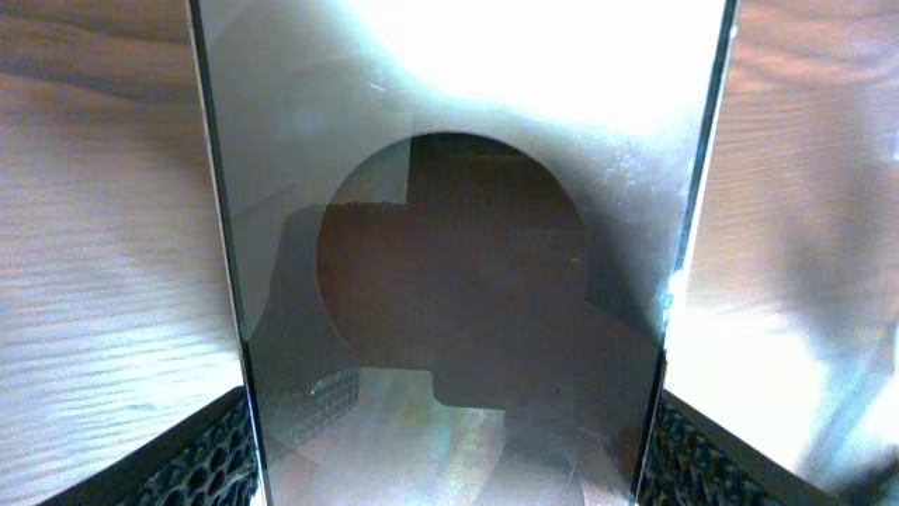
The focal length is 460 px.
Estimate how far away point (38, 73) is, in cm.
14.2
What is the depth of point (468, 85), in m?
0.070
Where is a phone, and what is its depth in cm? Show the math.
Pixel: (460, 142)
Endpoints: (226, 252), (690, 252)
Apparent span = 690 - 226 = 464 px
Actual span ≈ 8.0 cm
Depth = focal length × actual span / apparent span = 460 × 8.0 / 464 = 7.9 cm
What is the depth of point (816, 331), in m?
0.382
